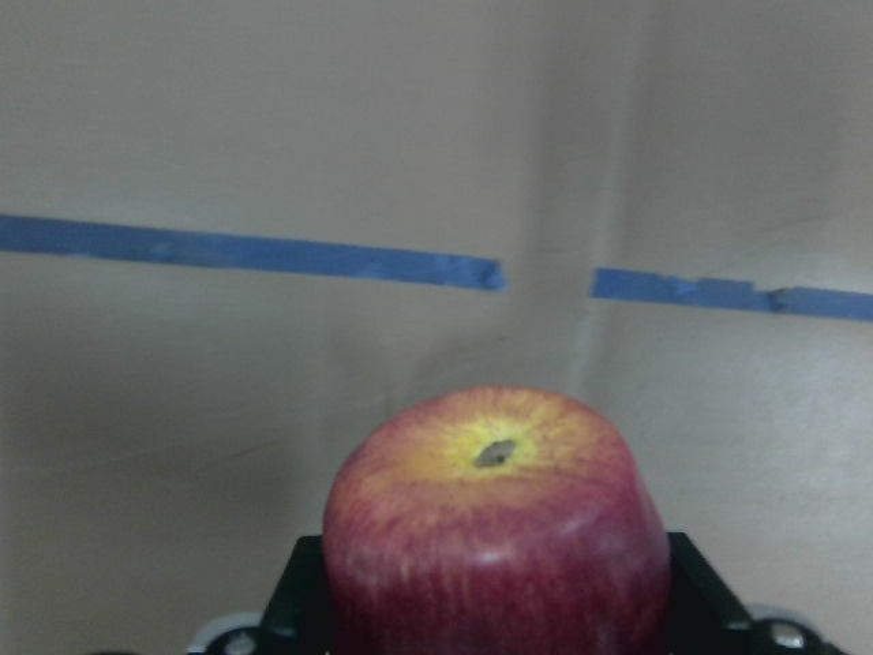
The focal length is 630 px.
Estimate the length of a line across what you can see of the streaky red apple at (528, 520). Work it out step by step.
Actual span: about 8.2 cm
Endpoints: (323, 520), (660, 520)
Span in pixels = 660 - 323 = 337 px
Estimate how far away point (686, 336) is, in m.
0.214
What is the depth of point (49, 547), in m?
0.192
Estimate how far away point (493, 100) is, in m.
0.190
